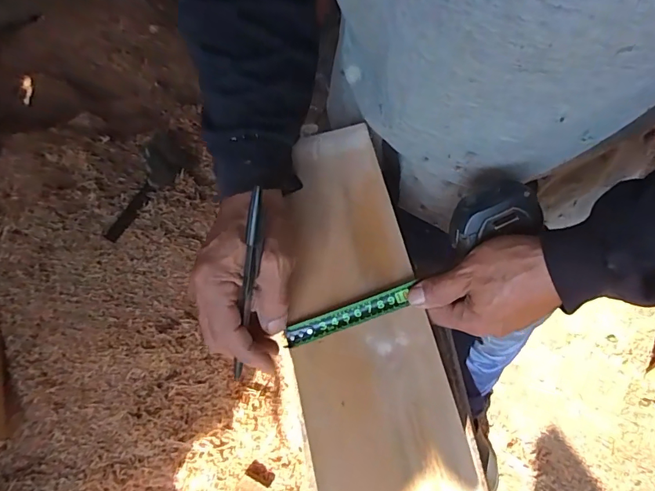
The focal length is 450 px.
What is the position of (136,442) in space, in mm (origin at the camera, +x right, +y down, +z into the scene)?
(-361, 385, 890)

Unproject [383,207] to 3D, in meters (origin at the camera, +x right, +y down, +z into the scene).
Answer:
(0.053, -0.032, 0.406)

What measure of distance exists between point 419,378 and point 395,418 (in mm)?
35

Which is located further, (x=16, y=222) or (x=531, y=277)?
(x=16, y=222)

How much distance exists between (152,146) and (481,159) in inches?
43.47

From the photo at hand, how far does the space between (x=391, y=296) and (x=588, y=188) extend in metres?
0.23

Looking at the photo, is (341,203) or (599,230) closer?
(599,230)

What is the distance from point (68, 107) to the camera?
55.96 inches

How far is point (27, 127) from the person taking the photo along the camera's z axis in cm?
157.5

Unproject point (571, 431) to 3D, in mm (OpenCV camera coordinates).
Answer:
(624, 473, 1026)

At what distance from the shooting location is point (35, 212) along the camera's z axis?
1082mm

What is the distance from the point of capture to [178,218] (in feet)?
3.71

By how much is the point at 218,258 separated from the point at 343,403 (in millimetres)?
141

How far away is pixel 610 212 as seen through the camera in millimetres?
266

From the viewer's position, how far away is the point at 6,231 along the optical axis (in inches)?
42.71

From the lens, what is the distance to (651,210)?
0.25 meters

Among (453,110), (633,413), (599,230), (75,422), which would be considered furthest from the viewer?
(633,413)

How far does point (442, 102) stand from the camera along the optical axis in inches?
11.96

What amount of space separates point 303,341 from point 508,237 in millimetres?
178

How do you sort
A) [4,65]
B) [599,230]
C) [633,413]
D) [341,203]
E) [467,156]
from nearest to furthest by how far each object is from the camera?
[599,230]
[467,156]
[341,203]
[633,413]
[4,65]

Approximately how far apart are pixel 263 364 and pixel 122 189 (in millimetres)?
941

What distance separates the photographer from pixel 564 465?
0.98m

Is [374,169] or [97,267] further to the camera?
[97,267]
